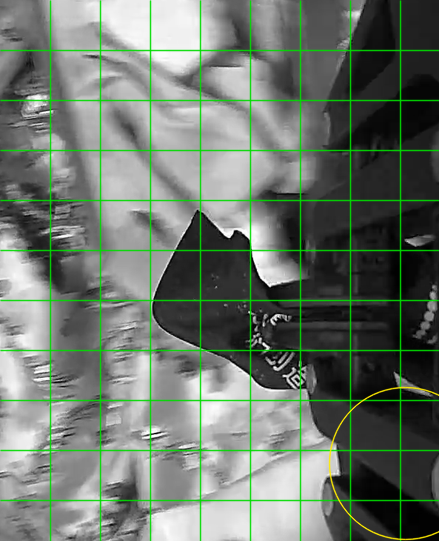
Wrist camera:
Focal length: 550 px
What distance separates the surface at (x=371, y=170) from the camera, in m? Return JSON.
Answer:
{"result_m": 0.079}
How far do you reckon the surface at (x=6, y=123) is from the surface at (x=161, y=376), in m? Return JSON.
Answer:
{"result_m": 0.311}
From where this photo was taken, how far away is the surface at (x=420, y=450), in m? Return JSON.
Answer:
{"result_m": 0.063}
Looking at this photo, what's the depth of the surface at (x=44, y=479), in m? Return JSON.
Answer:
{"result_m": 0.549}
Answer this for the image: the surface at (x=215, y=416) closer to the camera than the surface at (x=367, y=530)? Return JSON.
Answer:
{"result": false}
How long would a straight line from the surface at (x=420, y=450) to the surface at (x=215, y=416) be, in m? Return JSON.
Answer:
{"result_m": 0.417}
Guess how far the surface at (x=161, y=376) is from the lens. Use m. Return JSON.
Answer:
{"result_m": 0.519}
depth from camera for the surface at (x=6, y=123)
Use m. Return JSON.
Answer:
{"result_m": 0.541}
